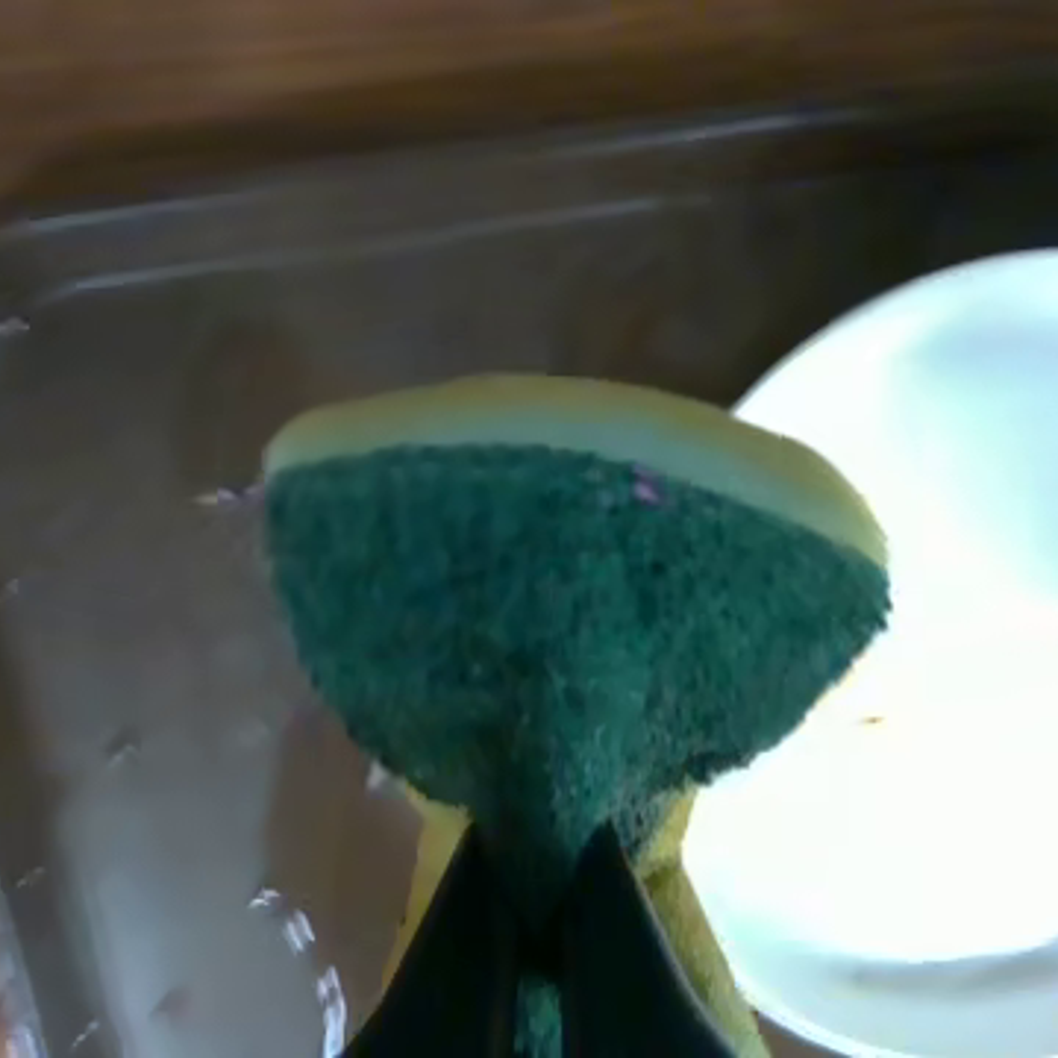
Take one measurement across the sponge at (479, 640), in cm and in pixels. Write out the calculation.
True size ~ 4.8 cm
Endpoints: (273, 572), (778, 740)
Size in the image = sqrt((778 - 273)**2 + (740 - 572)**2) = 532 px
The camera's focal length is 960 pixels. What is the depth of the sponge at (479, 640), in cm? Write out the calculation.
Distance from the camera = focal length * true size / size in the image = 960 * 4.8 / 532 = 8.7 cm
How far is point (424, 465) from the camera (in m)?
0.079
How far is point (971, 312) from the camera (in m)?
0.206
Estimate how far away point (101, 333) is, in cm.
20.1
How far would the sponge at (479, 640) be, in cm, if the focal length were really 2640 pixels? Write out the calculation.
Distance from the camera = focal length * true size / size in the image = 2640 * 4.8 / 532 = 23.8 cm
